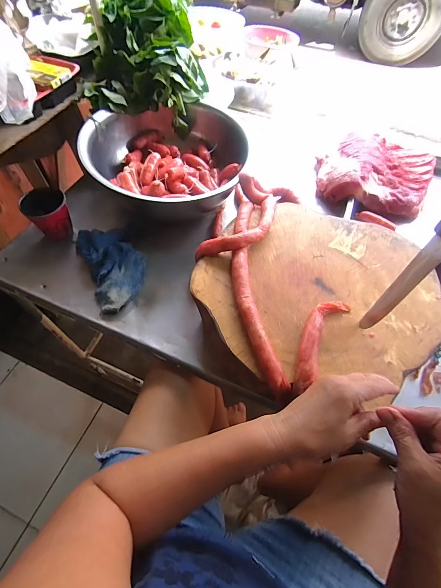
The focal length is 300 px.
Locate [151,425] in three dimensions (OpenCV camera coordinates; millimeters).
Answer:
(-116, 220, 497)

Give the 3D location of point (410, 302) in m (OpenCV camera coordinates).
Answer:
(0.326, 0.014, 0.506)

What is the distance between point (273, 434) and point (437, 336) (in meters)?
0.349

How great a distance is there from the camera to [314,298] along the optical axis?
50.3cm

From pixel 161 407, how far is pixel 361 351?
34.2 cm

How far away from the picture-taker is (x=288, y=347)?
0.453 metres

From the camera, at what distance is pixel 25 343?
1202 mm

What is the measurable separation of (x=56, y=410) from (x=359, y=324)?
1.082m

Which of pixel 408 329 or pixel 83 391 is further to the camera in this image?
pixel 83 391

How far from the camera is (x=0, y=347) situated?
1172mm

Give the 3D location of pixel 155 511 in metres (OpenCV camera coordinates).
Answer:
(-0.065, 0.218, 0.297)

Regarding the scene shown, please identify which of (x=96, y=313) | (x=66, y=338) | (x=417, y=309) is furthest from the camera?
(x=66, y=338)

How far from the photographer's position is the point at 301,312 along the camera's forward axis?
0.486 m

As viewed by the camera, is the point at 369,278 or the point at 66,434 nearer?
the point at 369,278

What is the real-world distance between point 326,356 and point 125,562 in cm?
33.7

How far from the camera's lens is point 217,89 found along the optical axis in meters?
0.876

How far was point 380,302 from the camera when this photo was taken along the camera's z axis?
1.416 ft

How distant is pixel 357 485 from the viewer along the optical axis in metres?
0.487

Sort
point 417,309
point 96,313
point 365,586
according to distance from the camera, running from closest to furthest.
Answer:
point 365,586 < point 417,309 < point 96,313

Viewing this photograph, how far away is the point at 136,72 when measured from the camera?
0.676m

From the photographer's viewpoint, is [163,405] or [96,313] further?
[96,313]

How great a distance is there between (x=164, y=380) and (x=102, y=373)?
706 mm

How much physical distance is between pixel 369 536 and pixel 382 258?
0.453 meters
